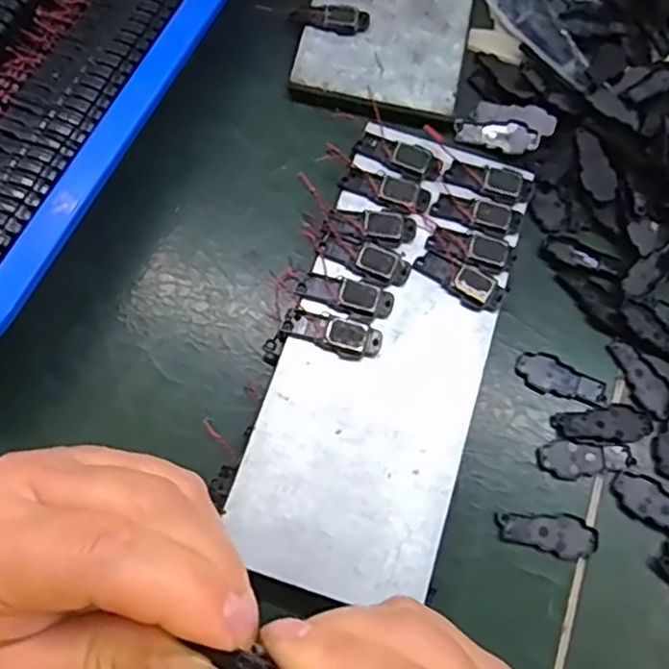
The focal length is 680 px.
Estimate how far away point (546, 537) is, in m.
0.268
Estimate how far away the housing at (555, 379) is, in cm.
29.1
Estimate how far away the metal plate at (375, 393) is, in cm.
27.5
